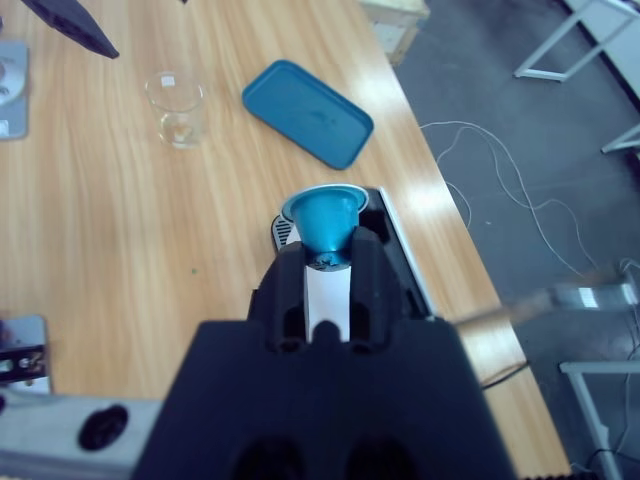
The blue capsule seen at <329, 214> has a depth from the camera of 10.4 centimeters.
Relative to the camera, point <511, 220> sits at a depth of 184.0 centimeters.
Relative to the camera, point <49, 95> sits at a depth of 43.3 centimeters.
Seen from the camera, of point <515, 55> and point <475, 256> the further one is point <515, 55>.
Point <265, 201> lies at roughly 48.8 centimeters from the camera.
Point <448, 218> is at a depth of 60.9 centimeters.
